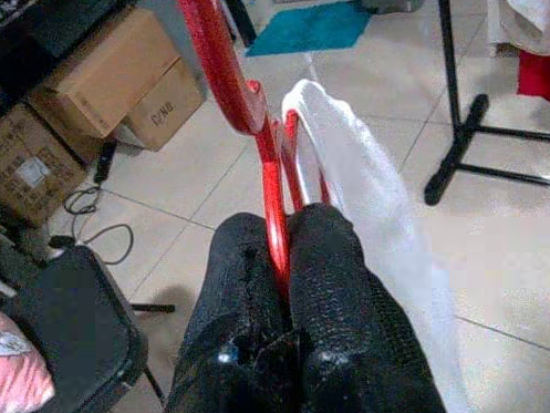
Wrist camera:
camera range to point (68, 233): 63.7 in
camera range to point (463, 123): 48.0 in
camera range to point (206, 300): 2.8 in
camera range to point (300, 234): 3.2 in
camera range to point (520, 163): 43.1 in
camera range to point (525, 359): 33.3 in
